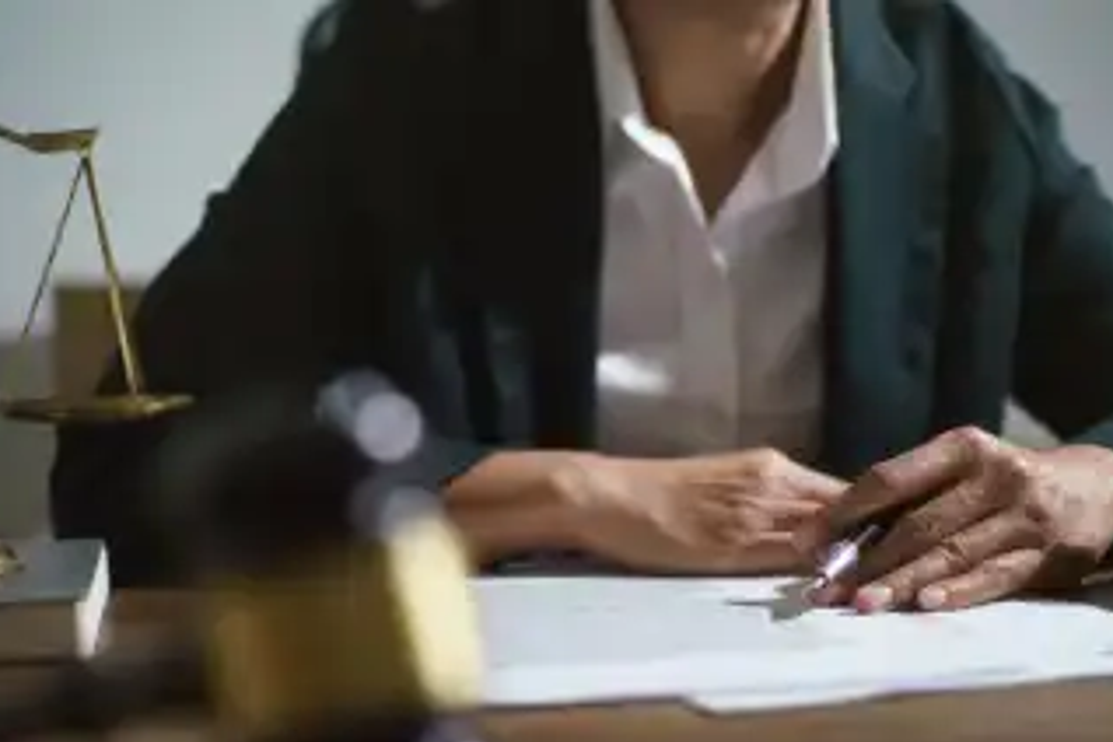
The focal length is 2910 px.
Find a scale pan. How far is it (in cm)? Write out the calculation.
Position in the image: (92, 411)
Edges: (1, 411), (190, 404)
Size in the image = sqrt((190 - 1)^2 + (411 - 404)^2) = 189 px
True size: about 7.8 cm
Depth = focal length * true size / size in the image = 2910 * 7.8 / 189 = 120.1 cm
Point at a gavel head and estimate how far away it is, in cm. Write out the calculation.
Position in the image: (323, 565)
Edges: (274, 407), (372, 715)
Size in the image = sqrt((372 - 274)^2 + (715 - 407)^2) = 323 px
True size: about 8.1 cm
Depth = focal length * true size / size in the image = 2910 * 8.1 / 323 = 73.0 cm
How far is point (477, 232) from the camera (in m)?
1.62
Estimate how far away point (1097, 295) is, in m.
1.70
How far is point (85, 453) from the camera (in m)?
1.47
